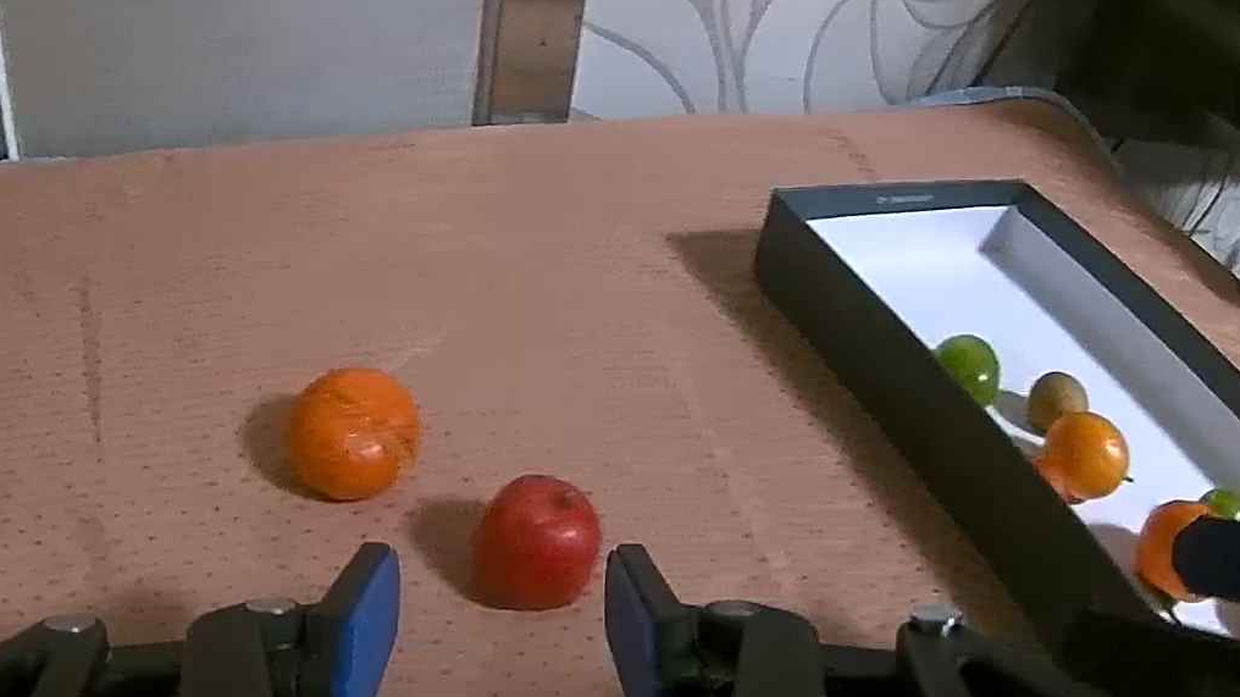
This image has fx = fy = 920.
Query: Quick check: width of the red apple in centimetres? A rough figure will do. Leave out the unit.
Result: 3
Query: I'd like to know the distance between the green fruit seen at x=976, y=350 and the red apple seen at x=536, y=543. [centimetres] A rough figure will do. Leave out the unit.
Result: 20
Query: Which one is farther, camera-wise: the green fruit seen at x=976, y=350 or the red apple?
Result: green fruit
